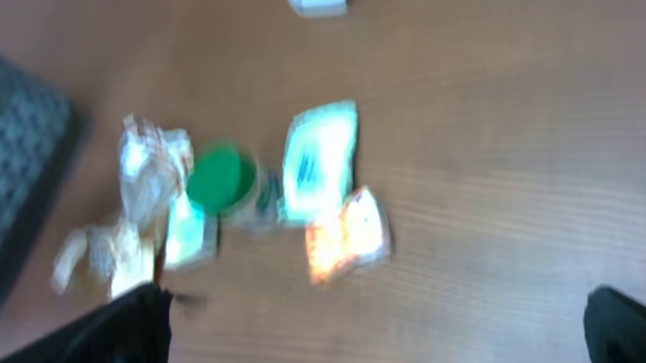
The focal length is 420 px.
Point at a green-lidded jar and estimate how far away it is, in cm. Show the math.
Pixel: (232, 187)
Opposite edges: (194, 166), (276, 205)
Size in pixels = sqrt((276 - 194)**2 + (205 - 166)**2) = 91 px
Real size ~ 8.5 cm
Depth = focal length * real size / size in pixels = 420 * 8.5 / 91 = 39.2 cm
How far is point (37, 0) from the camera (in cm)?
85.1
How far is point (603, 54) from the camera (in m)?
0.37
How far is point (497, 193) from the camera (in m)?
0.36
